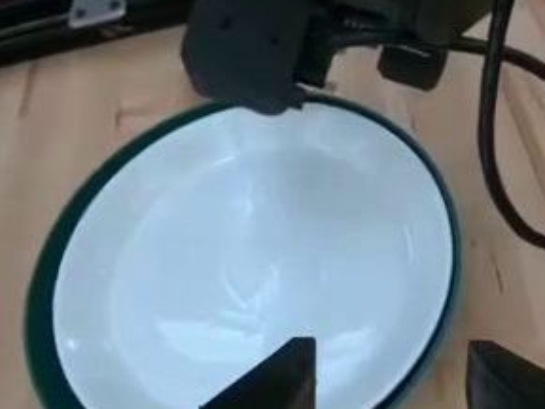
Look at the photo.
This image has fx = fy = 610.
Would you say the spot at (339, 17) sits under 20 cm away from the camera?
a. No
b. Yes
a
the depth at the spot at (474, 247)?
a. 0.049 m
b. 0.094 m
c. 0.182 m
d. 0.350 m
d
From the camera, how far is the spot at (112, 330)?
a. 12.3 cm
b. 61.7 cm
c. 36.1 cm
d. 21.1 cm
c
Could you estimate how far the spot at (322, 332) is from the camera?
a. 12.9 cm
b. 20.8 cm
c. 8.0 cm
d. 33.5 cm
d
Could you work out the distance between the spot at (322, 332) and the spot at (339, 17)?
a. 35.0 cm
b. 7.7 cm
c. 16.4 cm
c
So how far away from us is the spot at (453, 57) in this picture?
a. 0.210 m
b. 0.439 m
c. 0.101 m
b
